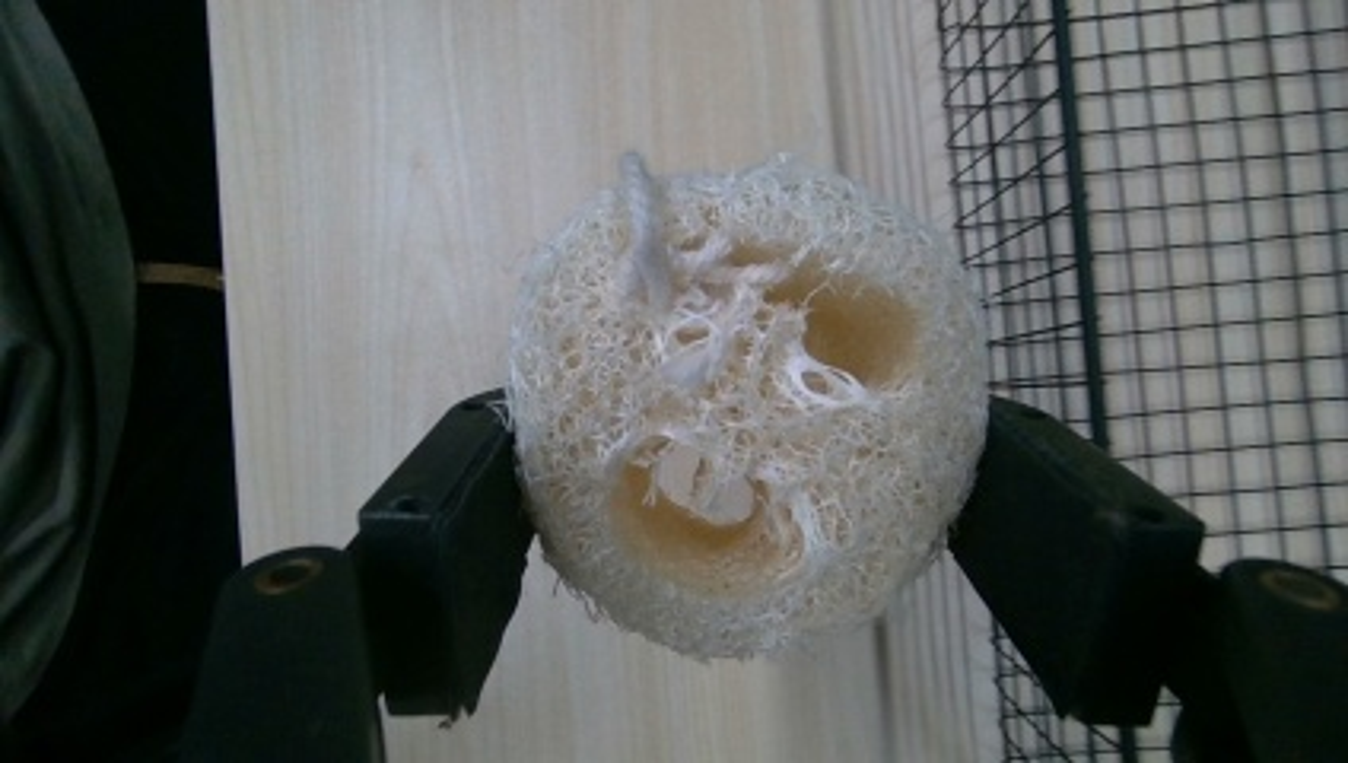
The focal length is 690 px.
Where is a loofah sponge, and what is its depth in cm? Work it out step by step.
Location: (745, 389)
Opposite edges: (747, 173), (747, 656)
Span in the image = 656 - 173 = 483 px
Physical span ≈ 4.9 cm
Distance from the camera = focal length × physical span / span in the image = 690 × 4.9 / 483 = 7.0 cm
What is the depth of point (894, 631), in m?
0.221
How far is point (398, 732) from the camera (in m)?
0.225
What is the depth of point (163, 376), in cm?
33.3
